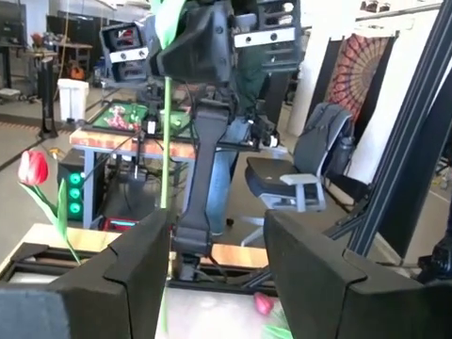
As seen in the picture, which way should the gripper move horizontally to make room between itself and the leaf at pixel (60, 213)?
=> right
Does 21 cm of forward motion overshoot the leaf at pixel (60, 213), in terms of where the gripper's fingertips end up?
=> no
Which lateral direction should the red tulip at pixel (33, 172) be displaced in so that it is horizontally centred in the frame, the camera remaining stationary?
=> right
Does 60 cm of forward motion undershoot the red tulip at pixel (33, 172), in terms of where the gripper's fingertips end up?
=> no
